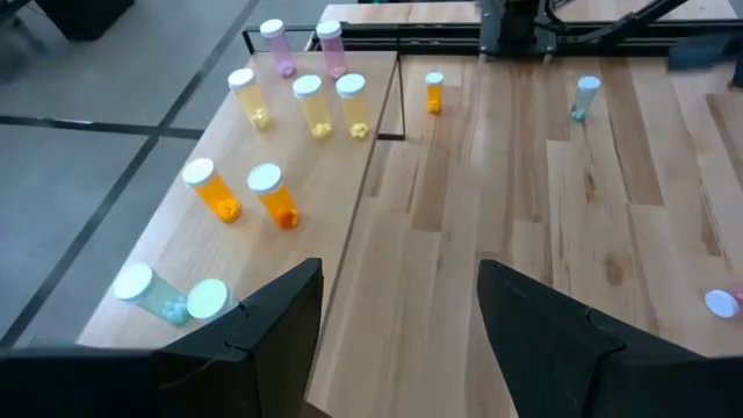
A scanner reads this picture one horizontal line at a time, beginning with the bottom line. Which of the yellow medicine bottle near (200, 174) or the white cap near (721, 302) does it reach first?

the white cap

Is it wrong to say the white cap near (721, 302) isn't to the right of the pink bottle near (329, 28)?

yes

If this image were rotated a full 360 degrees, on which side of the yellow medicine bottle near (200, 174) would the pink bottle near (329, 28) be, left or right?

right

If a box is put right beside the white cap near (721, 302) on its left-hand side in the picture, is it horizontally closer to the yellow medicine bottle near (200, 174) than the white cap near (721, 302) is?

yes

Scanning the photo from top to bottom, do you reach the pink bottle near (329, 28) before the yellow medicine bottle near (200, 174)?

yes

